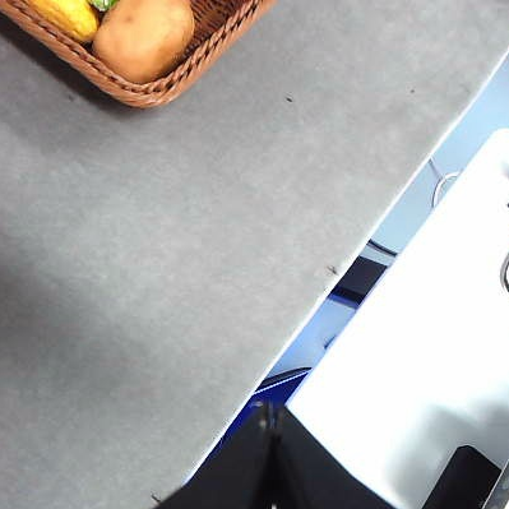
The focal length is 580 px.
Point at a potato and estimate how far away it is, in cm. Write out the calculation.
Position in the image: (144, 35)
Endpoints: (93, 42), (189, 42)
Span in pixels = 189 - 93 = 96 px
Actual span ≈ 7.4 cm
Depth = focal length × actual span / span in pixels = 580 × 7.4 / 96 = 44.7 cm
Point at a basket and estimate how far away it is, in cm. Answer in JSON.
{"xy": [216, 37], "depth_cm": 44.6}
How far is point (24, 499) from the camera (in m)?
0.37
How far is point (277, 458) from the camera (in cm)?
11.0
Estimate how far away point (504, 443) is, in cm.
46.1
